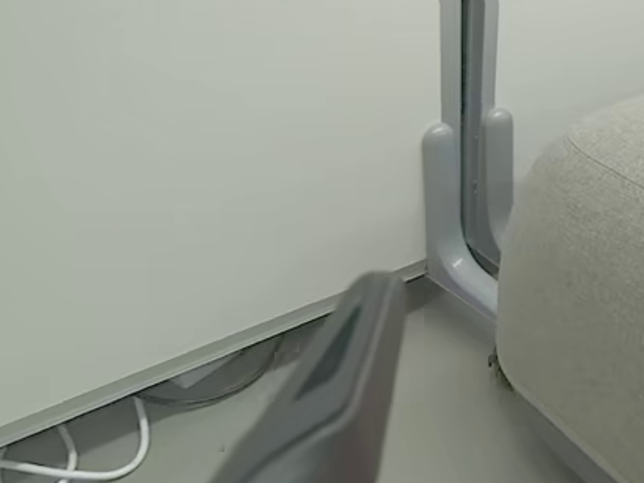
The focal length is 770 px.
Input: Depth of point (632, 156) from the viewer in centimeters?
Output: 48.8 centimeters
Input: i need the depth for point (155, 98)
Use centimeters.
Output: 66.7 centimeters
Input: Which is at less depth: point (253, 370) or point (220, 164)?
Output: point (220, 164)
